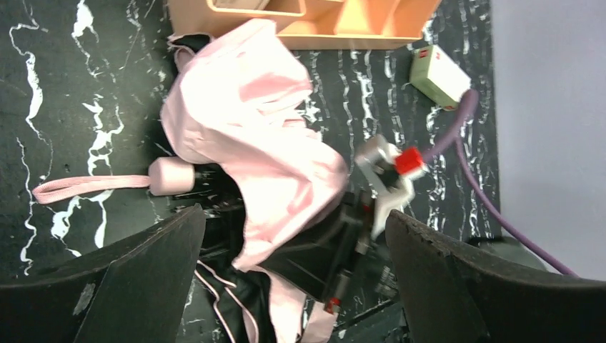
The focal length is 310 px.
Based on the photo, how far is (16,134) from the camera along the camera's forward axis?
0.728 ft

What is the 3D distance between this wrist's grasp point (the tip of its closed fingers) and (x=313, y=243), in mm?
133

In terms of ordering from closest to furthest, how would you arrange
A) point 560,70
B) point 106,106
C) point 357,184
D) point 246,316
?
point 106,106, point 246,316, point 357,184, point 560,70

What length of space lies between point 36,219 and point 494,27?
2.708 ft

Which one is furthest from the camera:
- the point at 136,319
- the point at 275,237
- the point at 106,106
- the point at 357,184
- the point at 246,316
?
the point at 357,184

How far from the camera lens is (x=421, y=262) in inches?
4.10

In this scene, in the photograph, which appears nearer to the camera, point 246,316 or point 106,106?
point 106,106

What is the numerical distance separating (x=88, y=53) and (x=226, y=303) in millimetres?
256

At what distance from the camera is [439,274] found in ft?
0.300

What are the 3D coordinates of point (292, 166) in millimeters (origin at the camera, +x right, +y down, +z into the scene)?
(-4, -7, 241)

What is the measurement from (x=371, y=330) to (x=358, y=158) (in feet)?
1.010

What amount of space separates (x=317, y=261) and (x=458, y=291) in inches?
8.24

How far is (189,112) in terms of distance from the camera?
20.2 centimetres

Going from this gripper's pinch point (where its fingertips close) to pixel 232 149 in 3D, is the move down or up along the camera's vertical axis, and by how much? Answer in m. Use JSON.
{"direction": "up", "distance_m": 0.036}

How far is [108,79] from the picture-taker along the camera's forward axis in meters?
0.254

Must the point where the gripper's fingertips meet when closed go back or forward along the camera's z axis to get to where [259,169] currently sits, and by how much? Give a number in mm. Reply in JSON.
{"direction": "forward", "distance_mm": 89}

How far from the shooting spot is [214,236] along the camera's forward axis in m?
0.300

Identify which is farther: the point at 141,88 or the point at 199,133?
the point at 141,88

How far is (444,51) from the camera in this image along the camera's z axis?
539 mm

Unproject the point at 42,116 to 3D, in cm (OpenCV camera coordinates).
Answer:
(-19.2, -4.4, 23.0)

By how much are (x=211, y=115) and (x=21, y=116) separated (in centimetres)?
14.3

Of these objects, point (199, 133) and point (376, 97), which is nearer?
point (199, 133)

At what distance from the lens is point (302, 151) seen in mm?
244

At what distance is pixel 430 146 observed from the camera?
0.514 meters

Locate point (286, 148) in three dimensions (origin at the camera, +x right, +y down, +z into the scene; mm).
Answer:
(-8, -20, 237)

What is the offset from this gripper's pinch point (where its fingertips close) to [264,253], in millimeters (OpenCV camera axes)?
(-22, 41, 80)

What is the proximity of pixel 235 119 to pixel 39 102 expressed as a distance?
0.148 metres
